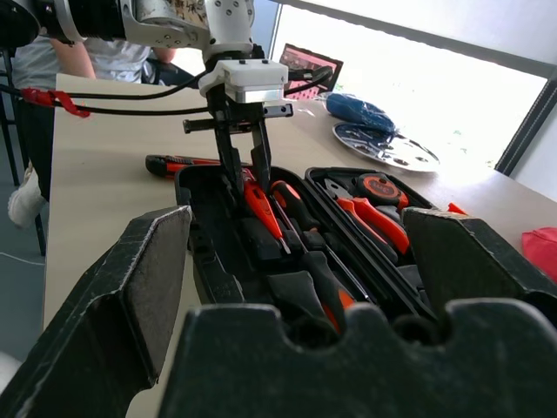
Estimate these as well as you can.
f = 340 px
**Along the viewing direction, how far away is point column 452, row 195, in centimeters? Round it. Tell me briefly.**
Approximately 55 cm.

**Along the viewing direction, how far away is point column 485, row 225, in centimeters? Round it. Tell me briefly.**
Approximately 7 cm.

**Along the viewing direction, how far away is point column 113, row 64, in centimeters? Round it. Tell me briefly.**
Approximately 112 cm.

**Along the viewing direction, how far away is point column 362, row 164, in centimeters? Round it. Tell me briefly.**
Approximately 56 cm.

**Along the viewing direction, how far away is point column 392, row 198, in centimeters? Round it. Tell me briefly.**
Approximately 40 cm.

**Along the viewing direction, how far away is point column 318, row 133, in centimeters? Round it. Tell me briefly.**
Approximately 64 cm.

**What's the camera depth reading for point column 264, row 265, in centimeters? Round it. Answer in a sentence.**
That's 28 cm.

